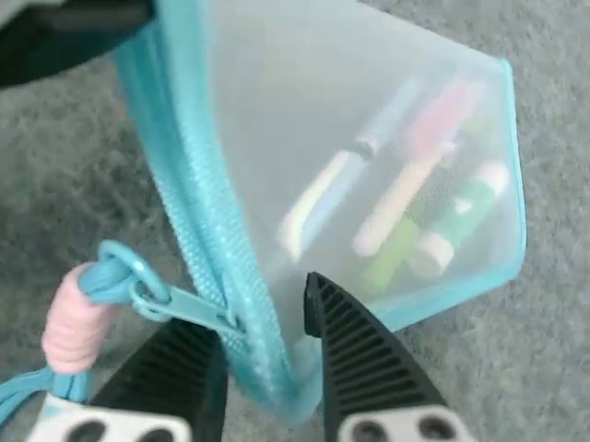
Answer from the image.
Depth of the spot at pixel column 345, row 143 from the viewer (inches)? 8.2
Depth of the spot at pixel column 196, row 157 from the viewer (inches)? 4.1
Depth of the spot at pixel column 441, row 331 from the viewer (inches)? 8.9
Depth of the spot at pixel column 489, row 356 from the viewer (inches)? 9.2
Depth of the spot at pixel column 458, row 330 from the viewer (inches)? 9.0
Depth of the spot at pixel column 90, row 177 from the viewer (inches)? 7.0
